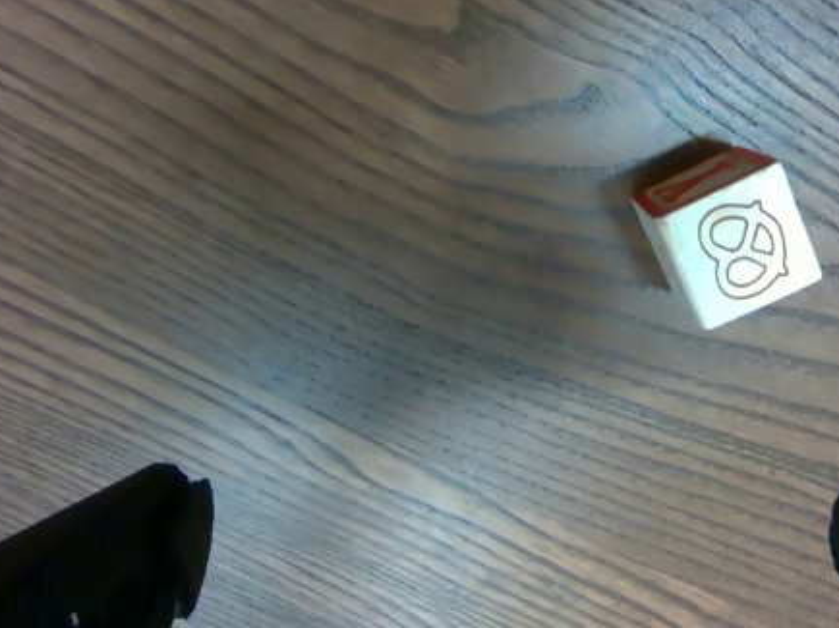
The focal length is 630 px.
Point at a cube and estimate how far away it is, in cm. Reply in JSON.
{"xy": [718, 215], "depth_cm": 13.8}
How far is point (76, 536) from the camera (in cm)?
7.5
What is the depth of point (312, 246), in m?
0.173
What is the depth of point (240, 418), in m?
0.190
